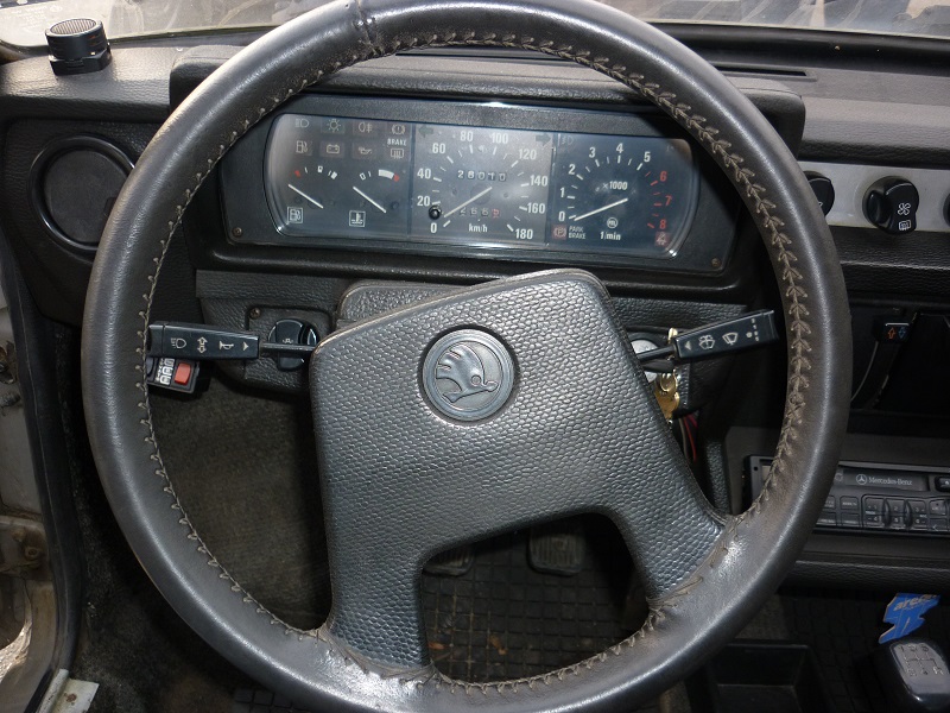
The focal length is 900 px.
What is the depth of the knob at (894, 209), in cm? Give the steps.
Opposite edges: (892, 178), (892, 234)
True size ≈ 3.9 cm
Apparent size = 234 - 178 = 56 px
Depth = focal length × true size / apparent size = 900 × 3.9 / 56 = 62.7 cm
